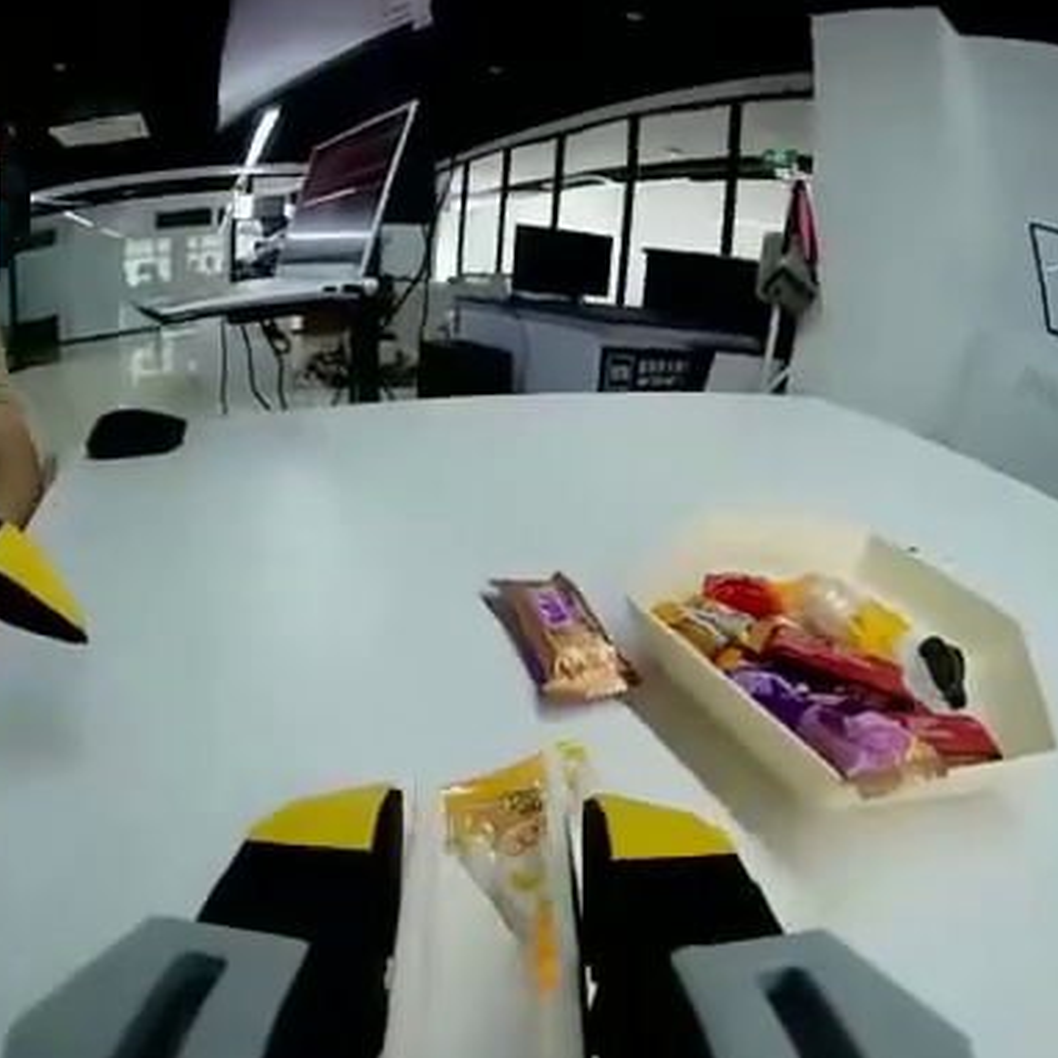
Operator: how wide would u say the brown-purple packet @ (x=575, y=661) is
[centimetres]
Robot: ~3.2 centimetres
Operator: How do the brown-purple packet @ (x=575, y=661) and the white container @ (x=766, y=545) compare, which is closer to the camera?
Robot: the brown-purple packet
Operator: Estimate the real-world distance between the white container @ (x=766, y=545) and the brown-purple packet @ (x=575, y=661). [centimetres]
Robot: ~15.1 centimetres
